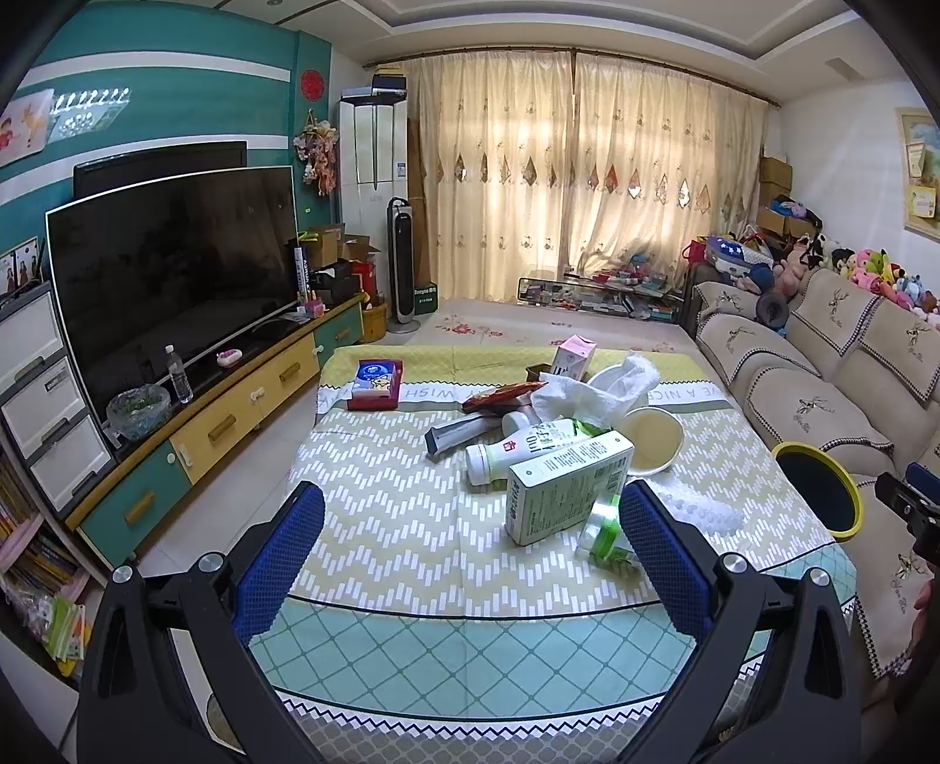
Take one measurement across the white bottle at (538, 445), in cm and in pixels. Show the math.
Actual span ≈ 12.3 cm
Opposite edges: (465, 470), (581, 431)
Span in pixels = √((581 - 465)² + (470 - 431)²) = 122 px
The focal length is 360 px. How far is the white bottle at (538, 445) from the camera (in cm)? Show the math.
Distance = focal length · actual span / span in pixels = 360 · 12.3 / 122 = 36.3 cm
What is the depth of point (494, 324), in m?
2.26
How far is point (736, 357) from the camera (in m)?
1.44
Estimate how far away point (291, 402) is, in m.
1.76
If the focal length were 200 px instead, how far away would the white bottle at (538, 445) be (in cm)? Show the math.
Distance = focal length · actual span / span in pixels = 200 · 12.3 / 122 = 20.2 cm
